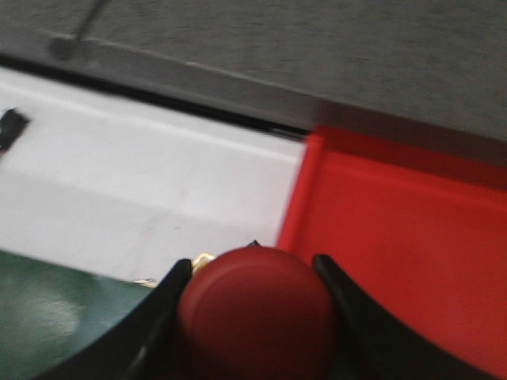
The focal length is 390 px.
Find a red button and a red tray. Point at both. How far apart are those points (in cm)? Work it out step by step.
Red button: pixel (253, 313), depth ≈ 8.2 cm
Red tray: pixel (396, 238), depth ≈ 36.2 cm
Difference across the image ≈ 13.6 cm
Depth difference = 36.2 − 8.2 = 28.0 cm
Distance = √(difference across the image² + depth difference²) = √(13.6² + 28.0²) = 31.1 cm
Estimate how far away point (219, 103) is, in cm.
38.8
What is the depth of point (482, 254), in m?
0.36
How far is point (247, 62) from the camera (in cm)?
32.3
